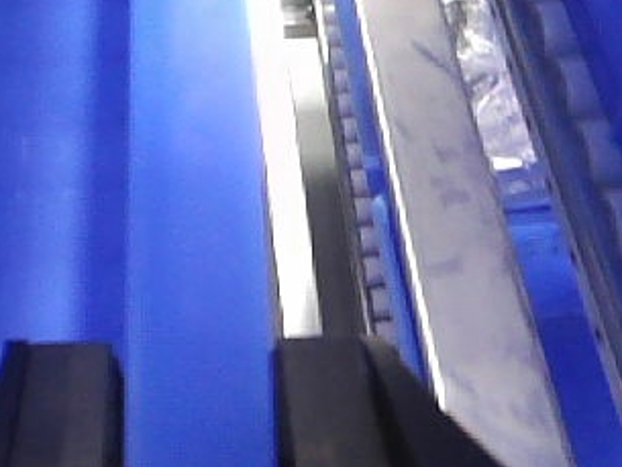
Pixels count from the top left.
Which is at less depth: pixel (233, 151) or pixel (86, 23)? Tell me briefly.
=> Pixel (233, 151) is closer to the camera.
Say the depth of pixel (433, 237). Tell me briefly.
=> Depth: 369 millimetres.
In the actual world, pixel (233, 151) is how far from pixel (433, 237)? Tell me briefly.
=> They're about 259 millimetres apart.
